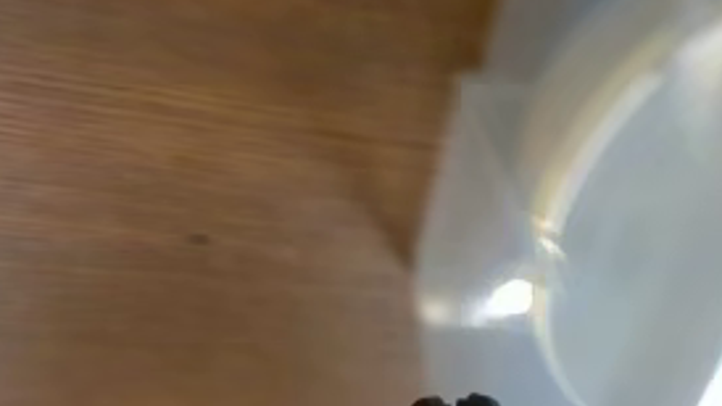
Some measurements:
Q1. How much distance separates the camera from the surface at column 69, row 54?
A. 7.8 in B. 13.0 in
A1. A

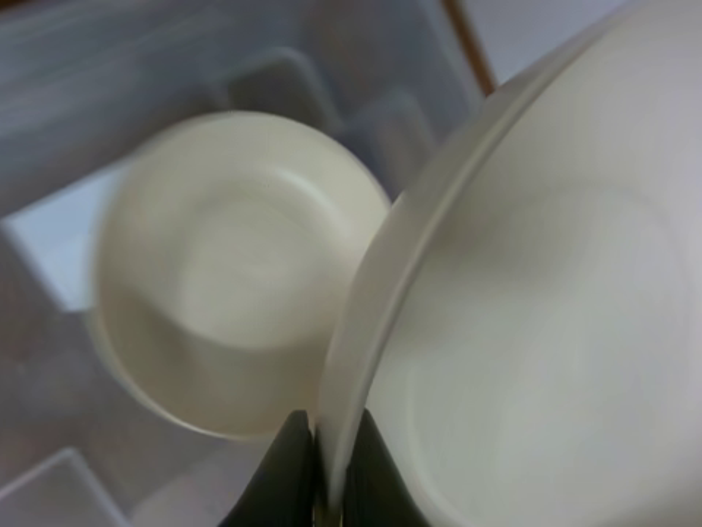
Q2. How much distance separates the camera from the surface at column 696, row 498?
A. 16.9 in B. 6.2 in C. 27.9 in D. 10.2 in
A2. B

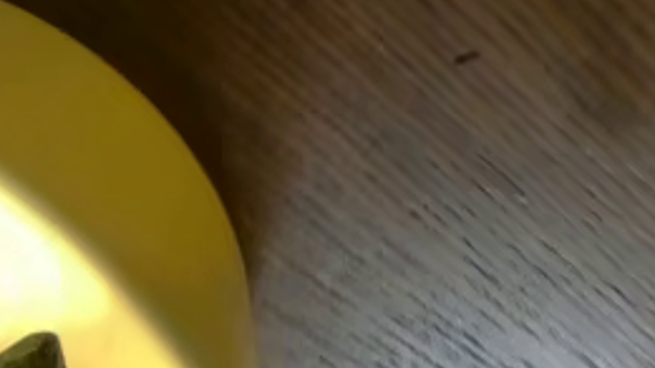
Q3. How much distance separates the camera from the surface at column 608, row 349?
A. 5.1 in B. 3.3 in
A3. A

